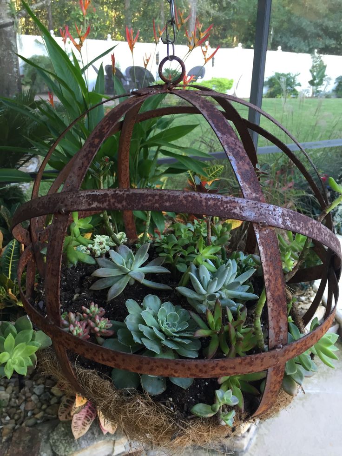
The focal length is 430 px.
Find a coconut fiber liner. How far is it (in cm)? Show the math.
Pixel: (147, 411)
Endpoints: (40, 370), (274, 414)
Size in pixels = sqrt((274 - 40)**2 + (414 - 370)**2) = 238 px
Actual size ~ 38.9 cm
Distance from the camera = focal length * actual size / size in pixels = 430 * 38.9 / 238 = 70.3 cm
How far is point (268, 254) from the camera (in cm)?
55.0
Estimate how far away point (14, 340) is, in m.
0.836
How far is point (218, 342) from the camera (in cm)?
69.4
